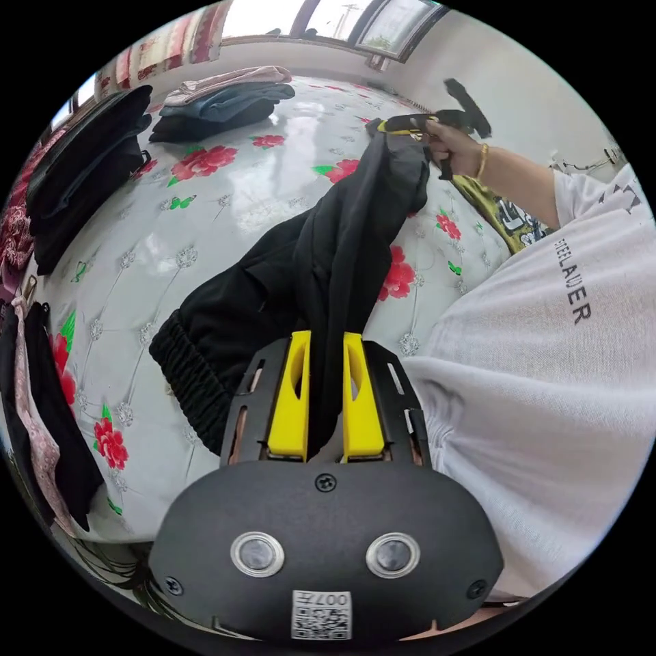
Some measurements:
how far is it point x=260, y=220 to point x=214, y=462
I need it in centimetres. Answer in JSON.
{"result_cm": 32.8}
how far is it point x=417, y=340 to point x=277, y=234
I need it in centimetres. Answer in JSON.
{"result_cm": 24.0}
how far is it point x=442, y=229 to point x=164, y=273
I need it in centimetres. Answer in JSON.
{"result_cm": 52.5}
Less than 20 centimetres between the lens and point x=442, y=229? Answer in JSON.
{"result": false}
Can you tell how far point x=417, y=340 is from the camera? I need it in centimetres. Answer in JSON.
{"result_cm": 26.4}
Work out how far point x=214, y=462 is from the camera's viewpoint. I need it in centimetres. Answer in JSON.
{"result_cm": 16.6}
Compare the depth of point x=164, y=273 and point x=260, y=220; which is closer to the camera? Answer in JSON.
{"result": "point x=164, y=273"}
